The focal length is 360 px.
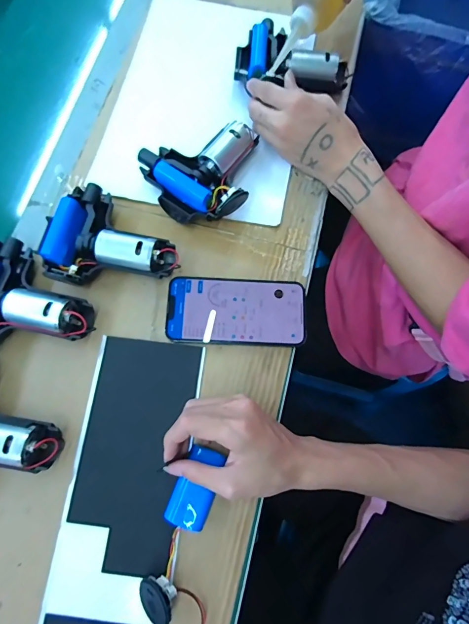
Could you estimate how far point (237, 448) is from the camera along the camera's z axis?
27.7 centimetres

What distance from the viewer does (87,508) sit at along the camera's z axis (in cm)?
31.9

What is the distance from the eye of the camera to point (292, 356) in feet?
1.208

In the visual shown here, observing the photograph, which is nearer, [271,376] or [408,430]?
[271,376]

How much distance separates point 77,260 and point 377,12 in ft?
1.719

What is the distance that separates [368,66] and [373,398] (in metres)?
0.710

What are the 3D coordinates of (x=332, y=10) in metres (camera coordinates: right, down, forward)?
(0.117, -0.360, 0.422)

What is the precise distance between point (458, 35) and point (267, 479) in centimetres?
61.7

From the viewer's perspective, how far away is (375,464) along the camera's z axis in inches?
12.62

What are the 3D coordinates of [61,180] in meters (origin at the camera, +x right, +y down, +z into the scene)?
(-0.211, -0.161, 0.432)

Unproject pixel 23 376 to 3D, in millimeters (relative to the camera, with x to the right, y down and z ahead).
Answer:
(-214, 66, 361)

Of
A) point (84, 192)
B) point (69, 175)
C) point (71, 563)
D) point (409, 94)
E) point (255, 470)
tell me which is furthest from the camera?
point (409, 94)

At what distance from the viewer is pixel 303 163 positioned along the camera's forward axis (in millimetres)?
403

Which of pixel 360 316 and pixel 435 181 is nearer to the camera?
pixel 435 181

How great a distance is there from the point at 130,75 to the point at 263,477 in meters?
0.524

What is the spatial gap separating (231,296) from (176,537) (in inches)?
9.14

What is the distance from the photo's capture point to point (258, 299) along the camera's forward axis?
37.6 centimetres

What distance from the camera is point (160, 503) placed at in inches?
13.52

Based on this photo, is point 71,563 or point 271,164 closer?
point 71,563

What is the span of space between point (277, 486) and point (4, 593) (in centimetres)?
25.9

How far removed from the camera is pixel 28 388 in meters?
0.355

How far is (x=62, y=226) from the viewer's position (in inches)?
14.45

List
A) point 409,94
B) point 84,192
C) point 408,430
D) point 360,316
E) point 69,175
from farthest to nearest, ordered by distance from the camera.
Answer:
1. point 408,430
2. point 409,94
3. point 360,316
4. point 69,175
5. point 84,192
